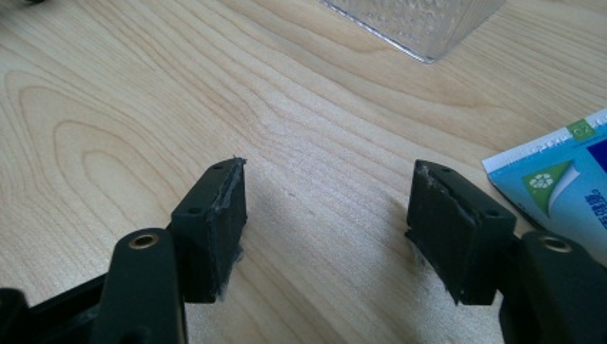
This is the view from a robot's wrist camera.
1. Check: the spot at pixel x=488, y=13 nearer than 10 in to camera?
Yes
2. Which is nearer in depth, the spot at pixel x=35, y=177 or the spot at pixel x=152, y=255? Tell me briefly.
the spot at pixel x=152, y=255
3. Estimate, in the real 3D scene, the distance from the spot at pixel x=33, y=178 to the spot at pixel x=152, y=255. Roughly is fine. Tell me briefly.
That's roughly 3 in.
